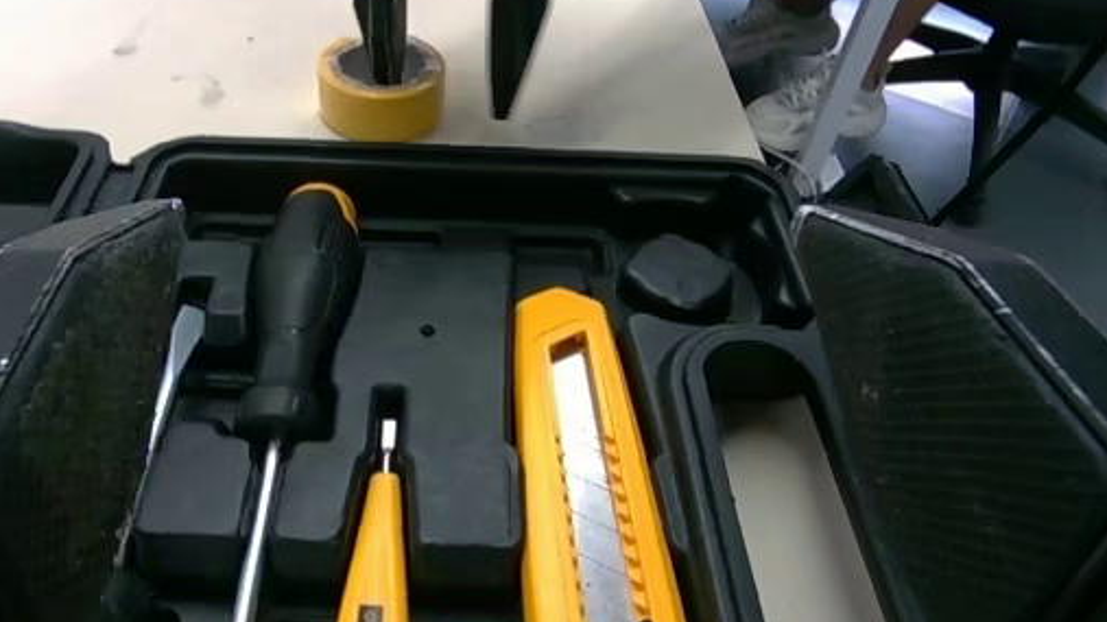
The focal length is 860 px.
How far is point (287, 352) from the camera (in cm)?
20.5
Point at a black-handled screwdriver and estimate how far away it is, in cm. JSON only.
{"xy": [311, 254], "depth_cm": 22.7}
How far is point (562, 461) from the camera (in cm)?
19.2
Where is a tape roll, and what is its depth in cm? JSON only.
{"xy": [359, 108], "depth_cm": 31.1}
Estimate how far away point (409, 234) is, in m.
0.257
